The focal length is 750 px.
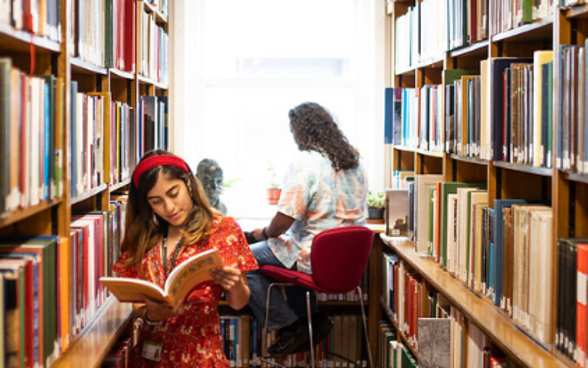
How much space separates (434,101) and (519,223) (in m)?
1.40

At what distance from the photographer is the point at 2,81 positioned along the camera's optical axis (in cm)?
149

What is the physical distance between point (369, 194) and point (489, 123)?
2.45 m

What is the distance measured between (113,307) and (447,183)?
1.55 m

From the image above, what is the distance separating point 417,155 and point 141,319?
2071mm

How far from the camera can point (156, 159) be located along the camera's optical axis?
7.78ft

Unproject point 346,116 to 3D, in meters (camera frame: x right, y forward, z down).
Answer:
(0.37, 5.37, -0.48)

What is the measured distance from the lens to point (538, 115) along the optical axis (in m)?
2.24

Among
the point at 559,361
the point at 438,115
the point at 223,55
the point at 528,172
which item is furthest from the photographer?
the point at 223,55

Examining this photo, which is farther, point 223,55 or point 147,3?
point 223,55

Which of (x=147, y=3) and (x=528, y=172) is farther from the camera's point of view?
(x=147, y=3)

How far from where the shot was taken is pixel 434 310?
10.7 feet

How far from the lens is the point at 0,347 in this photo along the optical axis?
1.48 metres

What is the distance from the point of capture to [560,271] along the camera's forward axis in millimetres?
2034

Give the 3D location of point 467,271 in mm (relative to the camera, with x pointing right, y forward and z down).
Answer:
(681, 2992, 343)

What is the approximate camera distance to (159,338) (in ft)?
7.63

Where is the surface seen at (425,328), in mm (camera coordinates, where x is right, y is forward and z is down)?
(483, 2793, 532)

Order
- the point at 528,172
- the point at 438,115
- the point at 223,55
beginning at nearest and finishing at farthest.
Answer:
the point at 528,172 → the point at 438,115 → the point at 223,55

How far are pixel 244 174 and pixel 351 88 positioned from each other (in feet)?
3.26

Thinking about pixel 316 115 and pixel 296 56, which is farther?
pixel 296 56

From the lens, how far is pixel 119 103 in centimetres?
297

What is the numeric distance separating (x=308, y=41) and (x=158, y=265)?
338 cm

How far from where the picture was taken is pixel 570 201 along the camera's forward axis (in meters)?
2.14
